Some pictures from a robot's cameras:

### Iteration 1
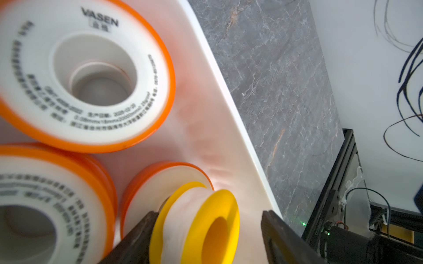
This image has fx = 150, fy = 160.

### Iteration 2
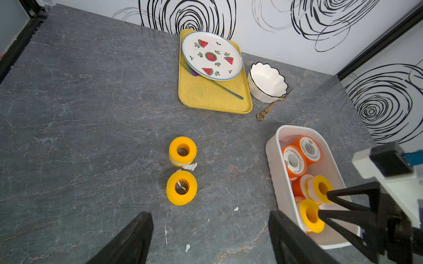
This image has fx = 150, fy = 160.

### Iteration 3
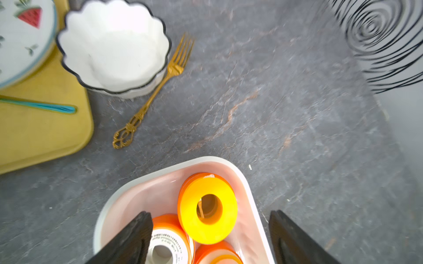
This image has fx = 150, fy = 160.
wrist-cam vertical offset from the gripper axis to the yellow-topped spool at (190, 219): Down 5.0 centimeters
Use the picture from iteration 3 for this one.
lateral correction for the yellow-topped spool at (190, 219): Left
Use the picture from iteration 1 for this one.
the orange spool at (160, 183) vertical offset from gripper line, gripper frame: Up 1.6 centimeters
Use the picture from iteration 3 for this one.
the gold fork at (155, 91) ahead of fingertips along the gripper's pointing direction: 17.7 centimeters
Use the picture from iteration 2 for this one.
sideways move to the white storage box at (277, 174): Right 15.7 centimeters
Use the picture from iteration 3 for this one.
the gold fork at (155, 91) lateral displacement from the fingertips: Left 8.7 centimeters
